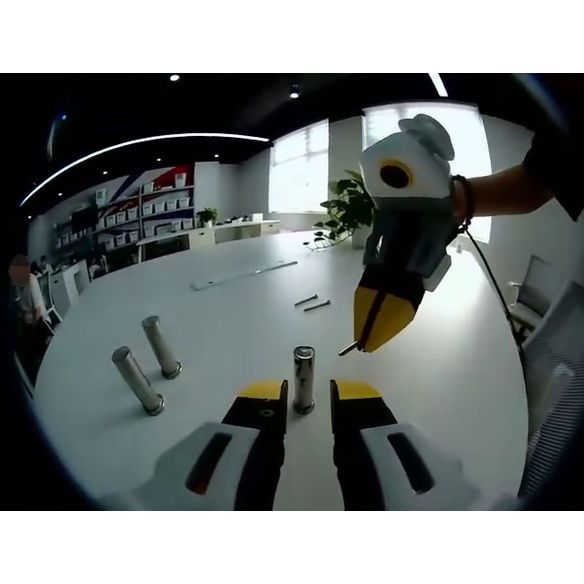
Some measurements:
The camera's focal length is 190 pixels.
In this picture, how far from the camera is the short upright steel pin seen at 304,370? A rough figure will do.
0.1 metres
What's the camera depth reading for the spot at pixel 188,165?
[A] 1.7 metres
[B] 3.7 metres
[B]
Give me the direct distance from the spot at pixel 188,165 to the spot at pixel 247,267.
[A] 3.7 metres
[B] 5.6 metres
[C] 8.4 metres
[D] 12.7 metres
[B]
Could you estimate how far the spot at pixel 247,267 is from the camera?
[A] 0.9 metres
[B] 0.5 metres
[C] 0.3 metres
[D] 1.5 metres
[B]
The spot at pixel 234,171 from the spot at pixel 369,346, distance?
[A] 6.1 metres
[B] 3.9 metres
[A]
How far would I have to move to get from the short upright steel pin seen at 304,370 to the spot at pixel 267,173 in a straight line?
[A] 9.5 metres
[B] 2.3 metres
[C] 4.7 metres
[C]
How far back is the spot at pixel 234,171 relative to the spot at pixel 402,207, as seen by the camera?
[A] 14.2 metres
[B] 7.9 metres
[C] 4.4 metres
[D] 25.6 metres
[C]
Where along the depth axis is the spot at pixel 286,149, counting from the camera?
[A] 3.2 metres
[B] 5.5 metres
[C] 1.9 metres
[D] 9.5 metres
[A]
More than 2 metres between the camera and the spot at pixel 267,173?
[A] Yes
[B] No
[A]
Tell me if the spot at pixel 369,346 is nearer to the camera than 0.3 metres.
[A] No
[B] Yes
[B]
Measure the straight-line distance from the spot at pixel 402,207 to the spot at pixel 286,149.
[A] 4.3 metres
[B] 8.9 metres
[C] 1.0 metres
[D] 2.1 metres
[A]
